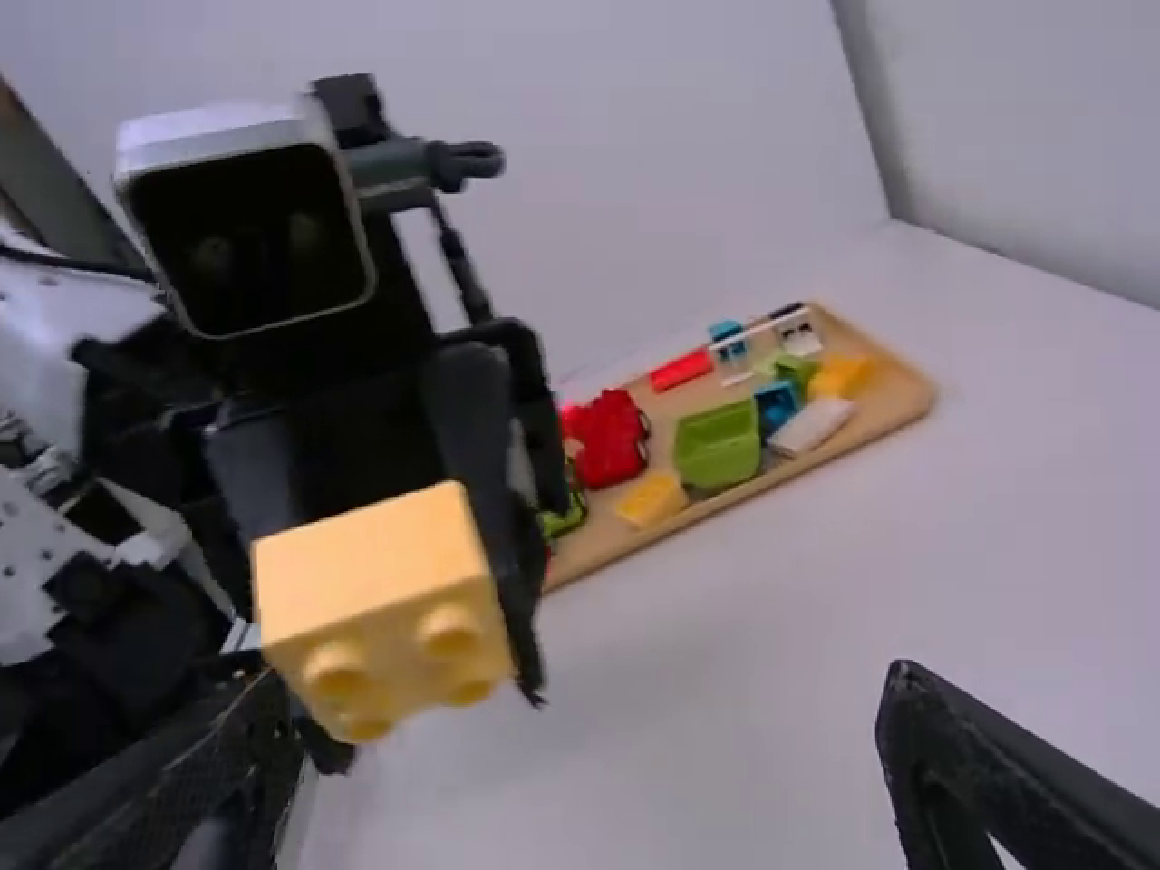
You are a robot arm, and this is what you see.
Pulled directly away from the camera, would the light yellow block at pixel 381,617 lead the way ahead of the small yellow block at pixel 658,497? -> no
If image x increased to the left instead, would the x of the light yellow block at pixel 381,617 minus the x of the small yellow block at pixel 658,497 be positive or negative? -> positive
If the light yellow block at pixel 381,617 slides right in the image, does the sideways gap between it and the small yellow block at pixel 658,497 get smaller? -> yes
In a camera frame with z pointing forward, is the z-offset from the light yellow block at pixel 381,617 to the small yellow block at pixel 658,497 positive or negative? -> positive
